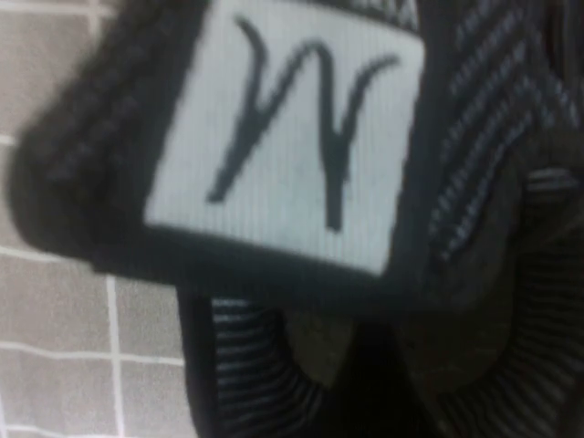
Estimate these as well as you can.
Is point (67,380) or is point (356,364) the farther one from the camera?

Looks like point (67,380).

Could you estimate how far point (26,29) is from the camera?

It's about 15.6cm away.

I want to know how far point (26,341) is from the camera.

It's about 19.8cm away.

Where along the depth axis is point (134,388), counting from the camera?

Roughly 20.2cm.

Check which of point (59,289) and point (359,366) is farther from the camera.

Looks like point (59,289).

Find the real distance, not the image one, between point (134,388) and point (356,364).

It comes to 14.0cm.

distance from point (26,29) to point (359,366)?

Close to 13.5cm.

